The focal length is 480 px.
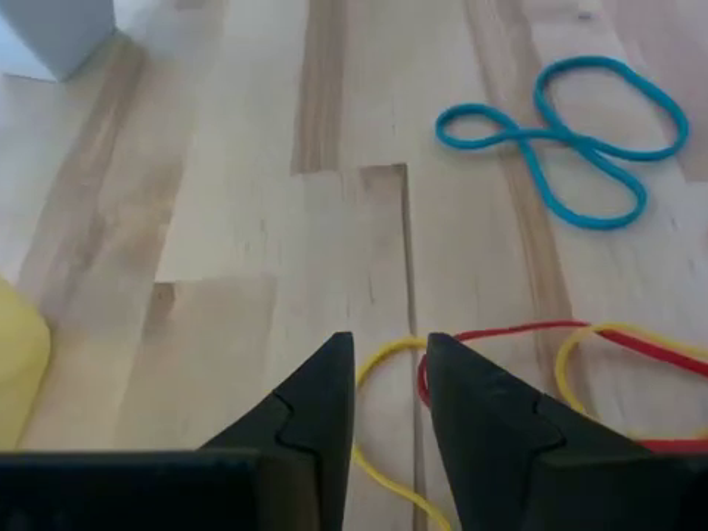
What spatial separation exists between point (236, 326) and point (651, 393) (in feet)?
0.375

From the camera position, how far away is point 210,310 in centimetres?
15.2

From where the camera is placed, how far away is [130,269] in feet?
0.543

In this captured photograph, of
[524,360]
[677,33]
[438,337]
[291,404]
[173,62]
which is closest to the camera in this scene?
[291,404]

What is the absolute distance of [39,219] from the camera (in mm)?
186

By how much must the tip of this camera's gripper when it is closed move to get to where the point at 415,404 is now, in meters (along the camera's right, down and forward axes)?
(0.007, 0.017, 0.017)

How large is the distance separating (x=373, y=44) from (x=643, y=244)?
13.9cm

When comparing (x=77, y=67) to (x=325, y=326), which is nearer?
(x=325, y=326)

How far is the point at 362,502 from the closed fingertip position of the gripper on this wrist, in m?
0.039

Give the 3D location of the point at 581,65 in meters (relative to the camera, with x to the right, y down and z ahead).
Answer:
(0.088, -0.077, 0.185)

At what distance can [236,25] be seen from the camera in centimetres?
23.8

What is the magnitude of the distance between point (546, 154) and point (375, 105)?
0.224 feet

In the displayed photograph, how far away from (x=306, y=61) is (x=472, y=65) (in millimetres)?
73

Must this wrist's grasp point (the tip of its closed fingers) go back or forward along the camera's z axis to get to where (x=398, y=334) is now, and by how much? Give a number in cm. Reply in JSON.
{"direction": "forward", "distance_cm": 2.8}

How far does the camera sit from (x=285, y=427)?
63 mm

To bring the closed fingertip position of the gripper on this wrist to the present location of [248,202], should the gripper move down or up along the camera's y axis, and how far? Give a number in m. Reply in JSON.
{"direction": "up", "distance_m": 0.043}

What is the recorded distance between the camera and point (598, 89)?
177 millimetres

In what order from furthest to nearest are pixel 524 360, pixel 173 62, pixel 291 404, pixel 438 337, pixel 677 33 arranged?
pixel 173 62, pixel 677 33, pixel 524 360, pixel 438 337, pixel 291 404

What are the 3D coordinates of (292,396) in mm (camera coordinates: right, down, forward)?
(-9, 20, 73)

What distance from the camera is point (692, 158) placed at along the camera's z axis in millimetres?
154

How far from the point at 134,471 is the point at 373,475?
0.093 metres

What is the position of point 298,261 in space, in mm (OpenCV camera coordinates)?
(-18, -1, 156)

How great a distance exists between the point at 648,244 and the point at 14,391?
0.622 ft

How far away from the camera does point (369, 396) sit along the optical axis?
12.9 cm

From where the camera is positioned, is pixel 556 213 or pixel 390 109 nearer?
pixel 556 213

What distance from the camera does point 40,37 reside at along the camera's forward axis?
8.50 inches

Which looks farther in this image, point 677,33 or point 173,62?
point 173,62
